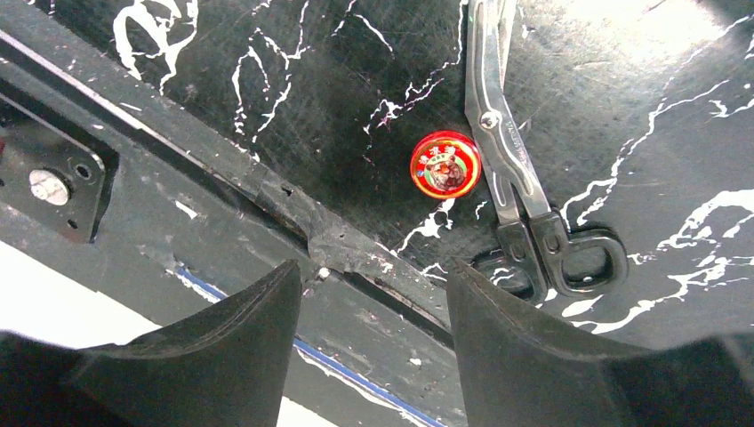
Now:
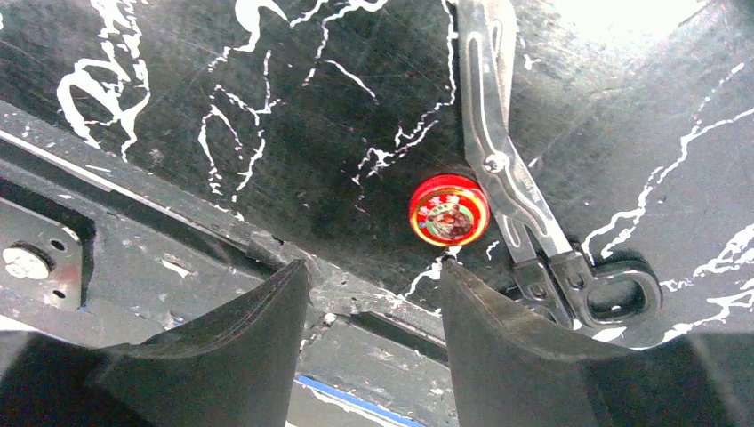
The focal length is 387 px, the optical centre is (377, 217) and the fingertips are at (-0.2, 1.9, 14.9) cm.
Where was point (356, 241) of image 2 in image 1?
[359, 191]
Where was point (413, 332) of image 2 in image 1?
[400, 300]
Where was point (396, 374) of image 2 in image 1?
[378, 339]
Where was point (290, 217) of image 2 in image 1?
[302, 161]
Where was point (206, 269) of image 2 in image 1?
[215, 212]
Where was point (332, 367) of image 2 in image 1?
[319, 328]
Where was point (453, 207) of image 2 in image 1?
[449, 157]
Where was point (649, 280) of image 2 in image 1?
[618, 249]
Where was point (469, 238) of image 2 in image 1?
[461, 190]
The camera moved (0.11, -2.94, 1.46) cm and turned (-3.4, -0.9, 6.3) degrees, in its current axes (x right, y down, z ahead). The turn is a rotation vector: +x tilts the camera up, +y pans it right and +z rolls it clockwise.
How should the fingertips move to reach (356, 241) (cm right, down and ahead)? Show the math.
Match in image 1: (359, 191)
Lens distortion: small
Corrected for the turn = (359, 191) rotated by (3.4, 0.9, -6.3) degrees = (361, 170)
Parallax in y = 170 - 241 = -71 px
Pixels from centre = 170 - 217 = -47 px
Depth = (focal length * move down - pixels from centre * move ahead) / parallax = (387 * (-2.94) - (-47) * 1.46) / (-71) = (-1137.78 - (-68.62)) / (-71) = -1069.16 / (-71) = 15.1 cm
Right of the camera = (x - centre x) * depth / focal length = (356 - 377) * 15.1 / 387 = -0.8 cm
Down from the camera = (y - centre y) * depth / focal length = (241 - 217) * 15.1 / 387 = 0.9 cm
From the fingertips = (right, down, depth) - fingertips = (-0.8, 0.9, 15.1) - (-0.2, 1.9, 14.9) = (-0.6, -1.0, 0.2) cm
Would closing now pinch that exact spot? maybe
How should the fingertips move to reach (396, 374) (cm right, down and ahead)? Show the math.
Match in image 1: (378, 339)
Lens distortion: small
Corrected for the turn = (378, 339) rotated by (3.4, 0.9, -6.3) degrees = (396, 313)
Parallax in y = 313 - 374 = -61 px
Pixels from centre = 313 - 217 = 96 px
Depth = (focal length * move down - pixels from centre * move ahead) / parallax = (387 * (-2.94) - 96 * 1.46) / (-61) = (-1137.78 - 140.16) / (-61) = -1277.94 / (-61) = 20.9 cm
Right of the camera = (x - centre x) * depth / focal length = (396 - 377) * 20.9 / 387 = 1.0 cm
Down from the camera = (y - centre y) * depth / focal length = (374 - 217) * 20.9 / 387 = 8.5 cm
From the fingertips = (right, down, depth) - fingertips = (1.0, 8.5, 20.9) - (-0.2, 1.9, 14.9) = (1.2, 6.6, 6.0) cm
Would closing now pinch that exact spot? no
